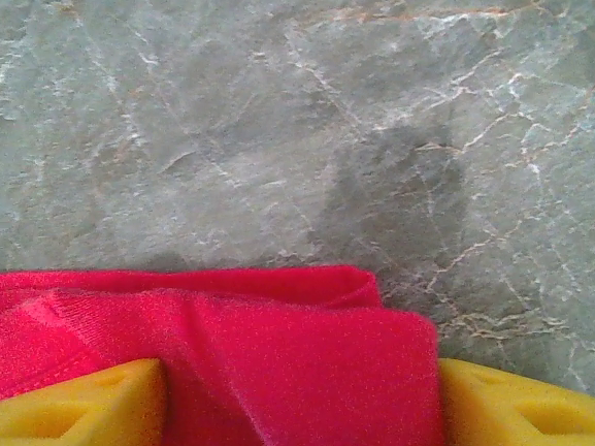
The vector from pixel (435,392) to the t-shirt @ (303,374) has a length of 3 cm.
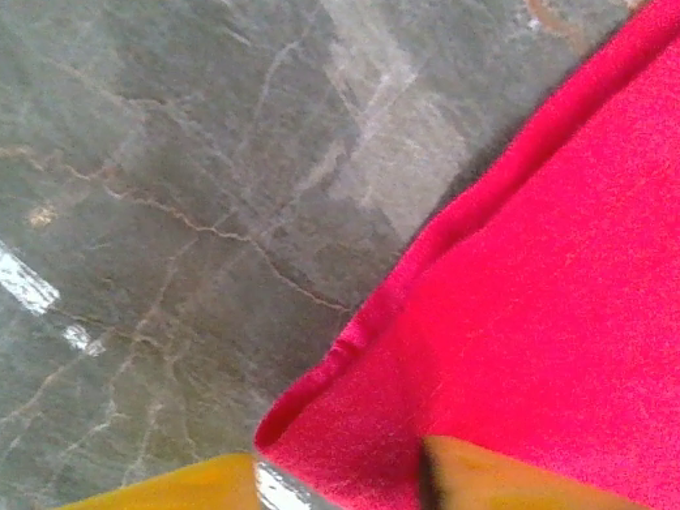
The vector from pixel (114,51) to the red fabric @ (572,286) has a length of 9 cm.
